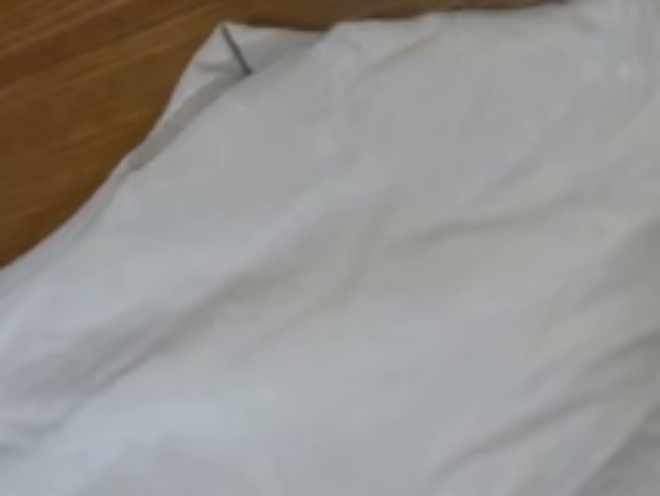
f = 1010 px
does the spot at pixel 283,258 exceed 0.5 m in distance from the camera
No.
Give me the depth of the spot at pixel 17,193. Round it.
About 0.44 m.
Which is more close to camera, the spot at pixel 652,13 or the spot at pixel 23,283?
The spot at pixel 652,13.
